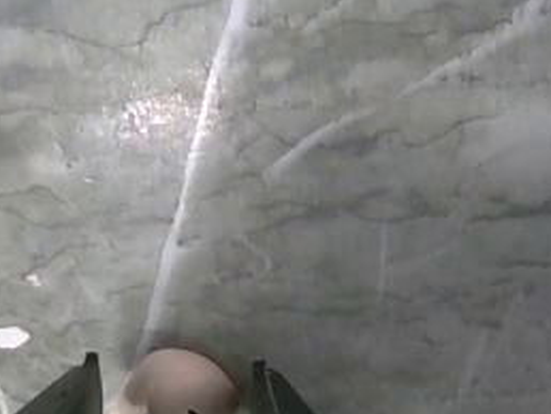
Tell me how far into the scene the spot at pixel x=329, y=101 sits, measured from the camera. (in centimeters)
About 12.7 centimeters from the camera.
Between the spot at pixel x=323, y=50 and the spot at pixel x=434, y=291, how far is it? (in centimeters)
Just about 4.2 centimeters.
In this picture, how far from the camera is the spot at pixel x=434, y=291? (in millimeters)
Maybe 136 millimeters.
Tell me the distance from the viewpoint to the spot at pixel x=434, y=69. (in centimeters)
Roughly 12.3 centimeters from the viewpoint.
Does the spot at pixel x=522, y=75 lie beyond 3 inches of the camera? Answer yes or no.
yes
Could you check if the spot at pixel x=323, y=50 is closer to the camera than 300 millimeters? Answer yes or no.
yes
